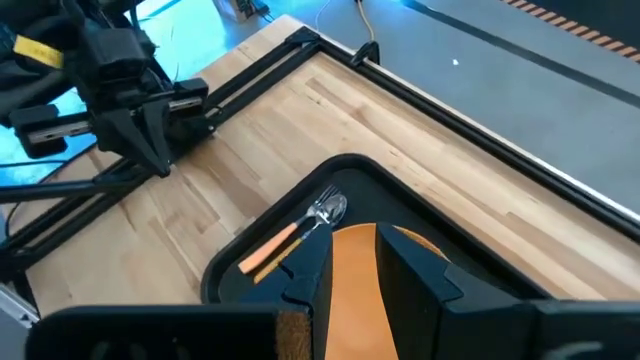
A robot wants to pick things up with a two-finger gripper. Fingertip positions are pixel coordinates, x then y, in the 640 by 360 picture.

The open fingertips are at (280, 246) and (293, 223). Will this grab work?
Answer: No

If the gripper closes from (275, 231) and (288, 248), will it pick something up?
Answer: Yes

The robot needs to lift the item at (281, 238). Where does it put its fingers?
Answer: [[269, 236], [285, 253]]

